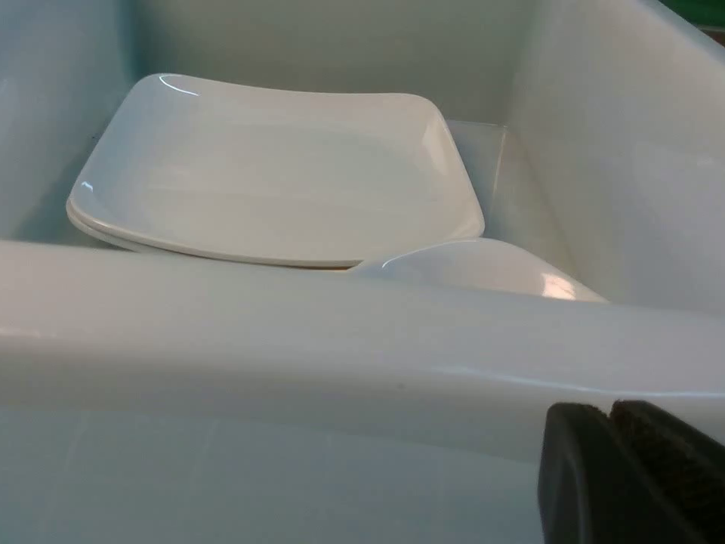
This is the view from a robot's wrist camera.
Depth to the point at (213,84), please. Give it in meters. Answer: 0.499 m
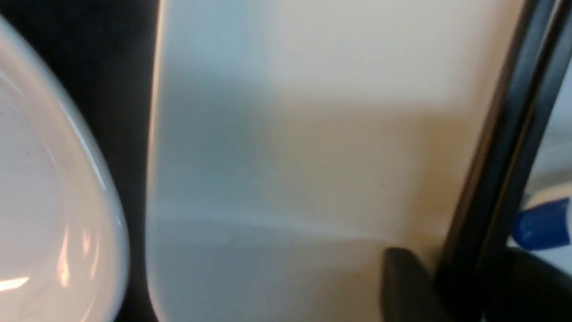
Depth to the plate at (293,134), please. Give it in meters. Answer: 0.111 m
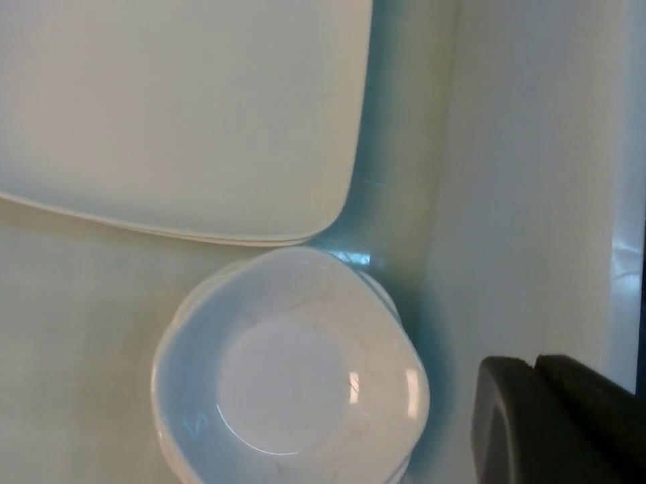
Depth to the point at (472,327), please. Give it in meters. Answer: 0.348 m
